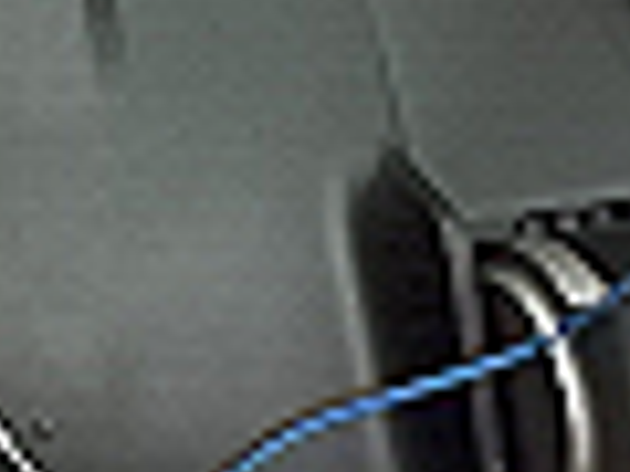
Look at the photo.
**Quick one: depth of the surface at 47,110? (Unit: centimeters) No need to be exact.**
41 cm.

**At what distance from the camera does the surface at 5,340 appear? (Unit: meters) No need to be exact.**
0.39 m.

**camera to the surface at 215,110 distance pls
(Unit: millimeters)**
432 mm.

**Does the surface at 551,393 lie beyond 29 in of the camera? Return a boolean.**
False

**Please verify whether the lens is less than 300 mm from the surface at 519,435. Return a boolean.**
False

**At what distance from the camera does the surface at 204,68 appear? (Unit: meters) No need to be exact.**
0.43 m.

